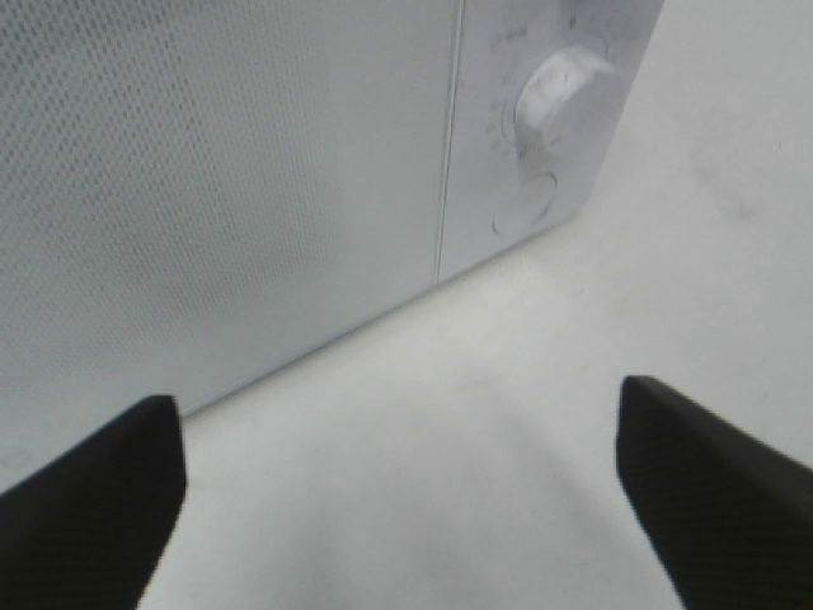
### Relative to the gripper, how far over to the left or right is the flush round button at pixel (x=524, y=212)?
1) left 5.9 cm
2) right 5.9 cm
2

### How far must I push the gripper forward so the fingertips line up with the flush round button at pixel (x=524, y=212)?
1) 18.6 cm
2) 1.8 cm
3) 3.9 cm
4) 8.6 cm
1

